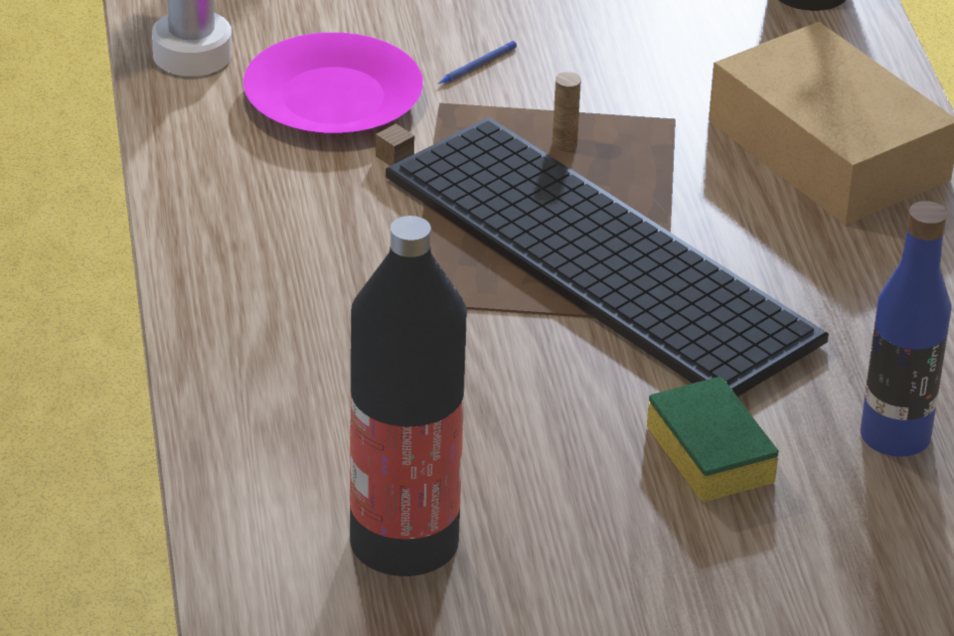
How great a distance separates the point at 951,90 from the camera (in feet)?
15.378

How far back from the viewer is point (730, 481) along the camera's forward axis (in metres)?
2.543

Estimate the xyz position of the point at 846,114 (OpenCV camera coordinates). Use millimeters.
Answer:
(341, -187, 2874)

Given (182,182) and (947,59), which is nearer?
(182,182)

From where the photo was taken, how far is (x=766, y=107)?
2891 mm

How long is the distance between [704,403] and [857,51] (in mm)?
520

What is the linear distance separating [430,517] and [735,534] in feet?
0.852

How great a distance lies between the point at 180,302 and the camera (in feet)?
8.972

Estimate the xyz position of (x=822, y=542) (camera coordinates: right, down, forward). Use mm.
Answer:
(279, 181, 2513)

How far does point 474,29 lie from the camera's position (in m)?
3.094

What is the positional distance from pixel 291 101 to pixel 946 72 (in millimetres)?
1970

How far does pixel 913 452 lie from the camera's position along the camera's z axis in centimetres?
260.0

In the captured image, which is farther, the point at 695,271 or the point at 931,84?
the point at 931,84

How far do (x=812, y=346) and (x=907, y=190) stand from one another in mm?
258

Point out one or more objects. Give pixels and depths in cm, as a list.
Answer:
- block (394,144): 288.9 cm
- cylinder (566,111): 290.1 cm

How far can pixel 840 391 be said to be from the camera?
8.743 feet

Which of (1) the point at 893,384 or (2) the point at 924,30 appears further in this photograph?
(2) the point at 924,30

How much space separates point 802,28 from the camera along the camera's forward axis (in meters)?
2.987
